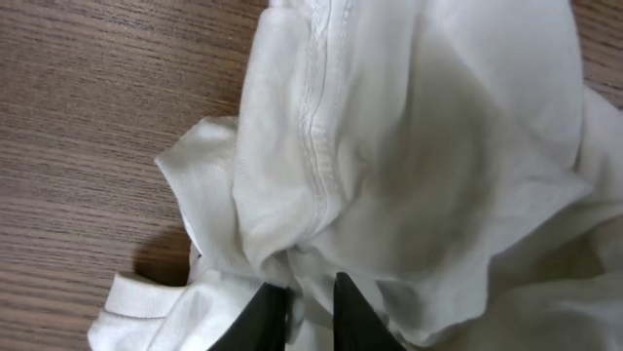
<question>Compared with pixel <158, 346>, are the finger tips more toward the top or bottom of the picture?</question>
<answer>top</answer>
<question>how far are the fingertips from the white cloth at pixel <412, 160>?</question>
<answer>0.052 metres</answer>
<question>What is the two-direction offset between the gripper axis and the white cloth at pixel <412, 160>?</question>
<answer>0.033 metres right / 0.032 metres up</answer>
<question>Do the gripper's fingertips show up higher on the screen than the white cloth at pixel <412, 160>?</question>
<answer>no</answer>
